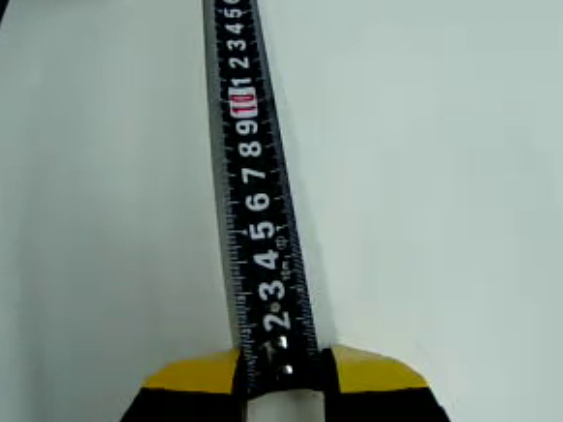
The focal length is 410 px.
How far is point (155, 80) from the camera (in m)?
0.177
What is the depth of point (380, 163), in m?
0.152
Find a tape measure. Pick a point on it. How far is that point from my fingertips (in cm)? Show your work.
Where the fingertips would meet: at (285, 345), depth ≈ 12.5 cm
Tape measure: at (267, 287), depth ≈ 12.1 cm
Ahead = object depth − fingertip depth = 12.1 − 12.5 = -0.4 cm
Right of the fingertips ≈ -0.6 cm
Down from the fingertips ≈ -2.2 cm
Straight-line distance = √(ahead² + right² + down²) = √((-0.4)² + (-0.6)² + (-2.2)²) = 2.3 cm
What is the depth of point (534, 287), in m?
0.126
